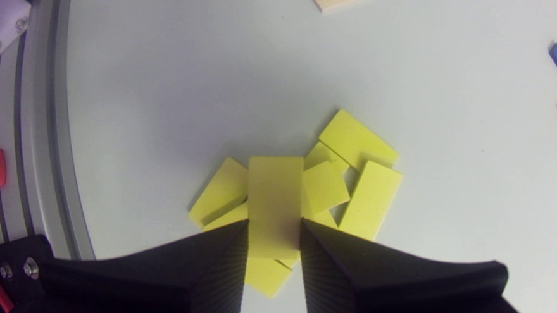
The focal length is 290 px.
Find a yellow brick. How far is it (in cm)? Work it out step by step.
Position in the image: (346, 135)
Opposite edges: (329, 123), (381, 164)
Apparent size = √((381 − 329)² + (164 − 123)²) = 66 px
Actual size ≈ 3.6 cm
Depth = focal length × actual size / apparent size = 290 × 3.6 / 66 = 15.8 cm
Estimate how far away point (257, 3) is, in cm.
17.0
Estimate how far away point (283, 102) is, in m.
0.16
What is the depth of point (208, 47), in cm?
17.0
